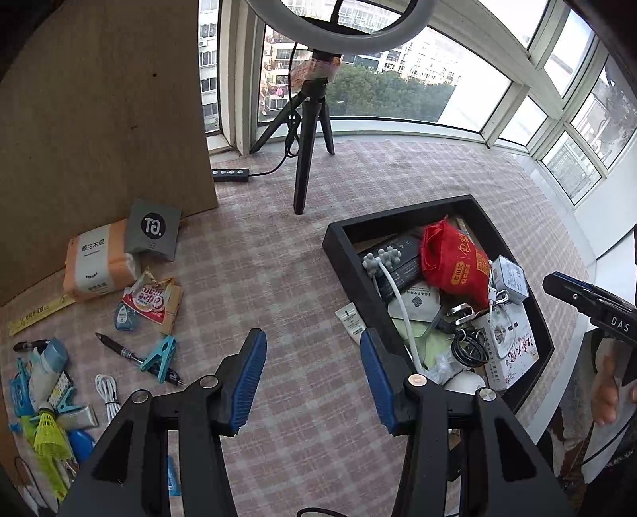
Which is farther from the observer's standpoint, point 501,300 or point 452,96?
point 452,96

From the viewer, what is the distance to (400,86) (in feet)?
1.541

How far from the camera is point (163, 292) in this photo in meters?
0.240

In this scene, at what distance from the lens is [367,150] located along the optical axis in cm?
43.7

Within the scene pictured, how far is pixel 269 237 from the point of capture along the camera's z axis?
0.302 metres

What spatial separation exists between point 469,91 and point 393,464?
0.960 metres

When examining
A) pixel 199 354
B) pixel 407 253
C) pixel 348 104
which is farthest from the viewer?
pixel 348 104

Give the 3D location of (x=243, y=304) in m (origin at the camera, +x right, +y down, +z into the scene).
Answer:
(-0.078, 0.039, 0.257)

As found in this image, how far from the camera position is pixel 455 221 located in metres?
0.389

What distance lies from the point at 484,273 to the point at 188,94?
0.411 metres

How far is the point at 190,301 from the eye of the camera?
0.806 ft

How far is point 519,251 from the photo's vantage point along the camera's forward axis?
424 mm

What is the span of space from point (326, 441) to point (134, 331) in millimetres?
240

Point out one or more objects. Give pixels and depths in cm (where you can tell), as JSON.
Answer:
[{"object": "coffee sachet", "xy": [149, 298], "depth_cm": 23.2}, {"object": "white cable", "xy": [107, 391]}, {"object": "brown board", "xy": [100, 119]}, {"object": "grey packet", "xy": [153, 229], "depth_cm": 25.0}, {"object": "blue clip", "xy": [161, 356], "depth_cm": 20.0}, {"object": "orange tissue pack", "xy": [93, 266]}]

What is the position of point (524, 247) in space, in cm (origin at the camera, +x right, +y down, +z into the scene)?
(51.7, -5.2, 43.6)

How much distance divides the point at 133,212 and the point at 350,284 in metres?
0.276

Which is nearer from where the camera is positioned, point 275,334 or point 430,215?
point 275,334

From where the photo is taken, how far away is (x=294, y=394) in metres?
0.223
